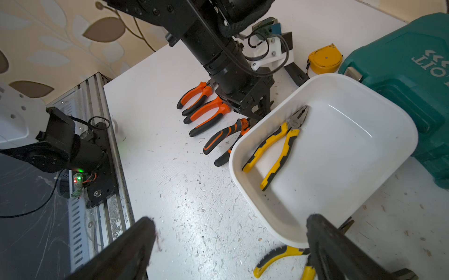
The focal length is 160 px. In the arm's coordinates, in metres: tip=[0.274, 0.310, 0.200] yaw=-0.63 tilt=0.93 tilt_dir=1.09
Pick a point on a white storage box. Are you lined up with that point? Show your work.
White storage box: pixel (340, 157)
Going straight down, the gripper lands at: (250, 221)
Offset right in the picture ≈ 0.158 m
Offset up in the picture ≈ 0.093 m
Picture right, in the arm's axes = (cos(yaw), sin(yaw)) = (cos(-0.63), sin(-0.63)) = (0.808, -0.589)
Picture up, in the arm's axes = (-sin(yaw), cos(yaw)) = (0.589, 0.808)
Move = offset right · picture right + offset up · picture up = 0.158 · (0.808, -0.589) + 0.093 · (0.589, 0.808) = (0.182, -0.018) m
New position = tip + move = (0.274, 0.310) + (0.182, -0.018) = (0.456, 0.292) m
Length of the move = √(0.182² + (-0.018)²) = 0.183 m
Lined up (within 0.02 m)? 0.183 ≥ 0.02, so no
